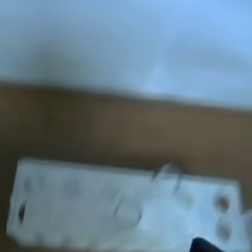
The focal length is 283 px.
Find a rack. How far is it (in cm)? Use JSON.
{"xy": [72, 220], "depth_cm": 21.6}
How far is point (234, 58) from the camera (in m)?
0.297
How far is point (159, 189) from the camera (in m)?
0.227
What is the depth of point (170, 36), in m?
0.278
